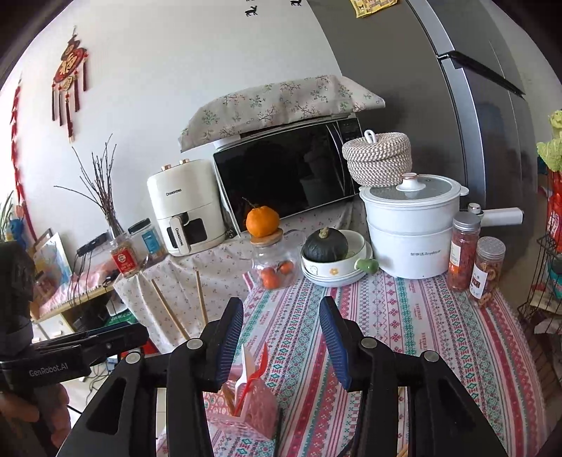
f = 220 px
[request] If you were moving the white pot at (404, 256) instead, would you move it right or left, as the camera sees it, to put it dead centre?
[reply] left
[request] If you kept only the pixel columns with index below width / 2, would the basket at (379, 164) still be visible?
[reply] no
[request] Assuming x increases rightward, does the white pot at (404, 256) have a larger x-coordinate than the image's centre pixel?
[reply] yes
